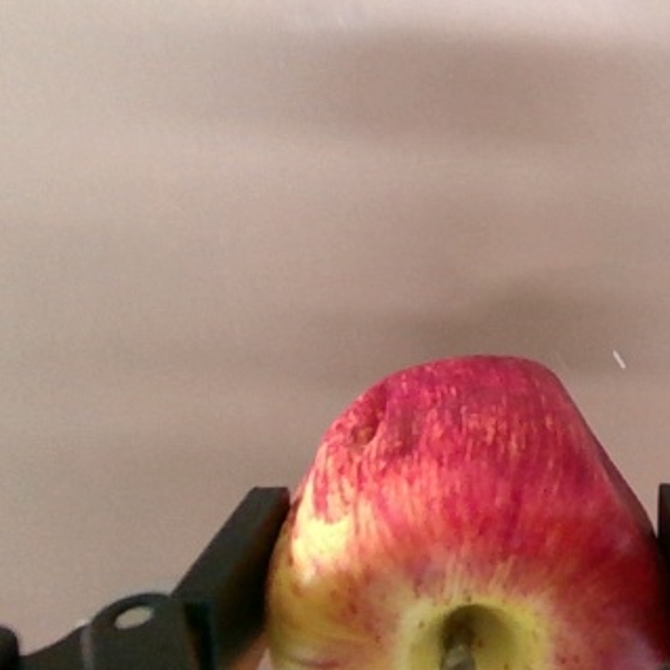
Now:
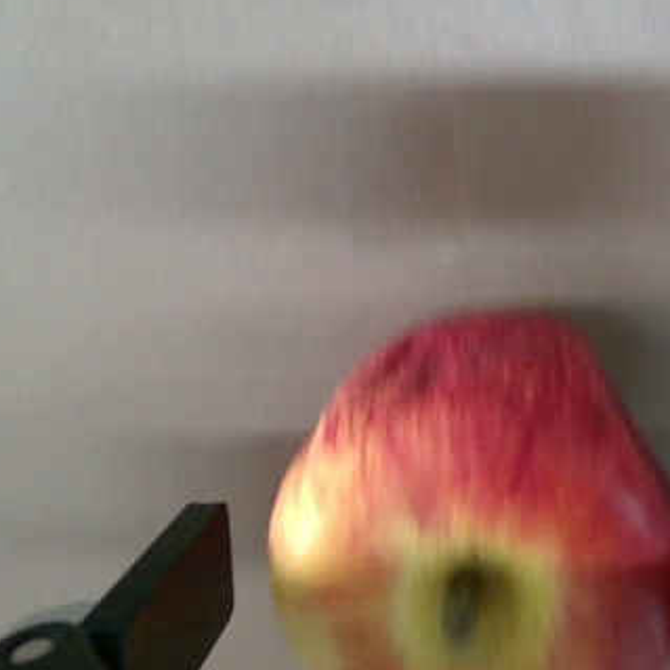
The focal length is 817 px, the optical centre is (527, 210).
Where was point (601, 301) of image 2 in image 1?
[452, 59]
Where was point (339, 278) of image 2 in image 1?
[273, 31]
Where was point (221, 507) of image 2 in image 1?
on the gripper
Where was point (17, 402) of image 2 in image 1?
[38, 109]
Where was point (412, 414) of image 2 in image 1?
moved
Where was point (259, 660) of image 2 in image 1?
[205, 308]
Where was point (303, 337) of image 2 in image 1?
[247, 72]
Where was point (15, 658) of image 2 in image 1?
on the gripper
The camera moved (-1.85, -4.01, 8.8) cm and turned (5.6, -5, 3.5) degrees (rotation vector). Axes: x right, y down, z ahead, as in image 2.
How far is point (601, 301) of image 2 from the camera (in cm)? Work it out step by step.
Match in image 1: (452, 59)
Lens distortion: small
With the camera's turn undone = (452, 59) rotated by (-5.6, 5, -3.5) degrees = (518, 143)
Shift in y = 143 − 301 = -158 px
Pixels from centre = 143 − 210 = -67 px
Depth = (focal length × move down − pixels from centre × move ahead) / shift = (817 × (-4.01) − (-67) × 8.8) / (-158) = (-3276.17 − (-589.6)) / (-158) = -2686.57 / (-158) = 17.0 cm
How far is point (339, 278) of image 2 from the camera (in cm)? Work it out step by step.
Match in image 1: (273, 31)
Lens distortion: small
With the camera's turn undone = (273, 31) rotated by (-5.6, 5, -3.5) degrees = (345, 129)
Shift in y = 129 − 278 = -149 px
Pixels from centre = 129 − 210 = -81 px
Depth = (focal length × move down − pixels from centre × move ahead) / shift = (817 × (-4.01) − (-81) × 8.8) / (-149) = (-3276.17 − (-712.8)) / (-149) = -2563.37 / (-149) = 17.2 cm
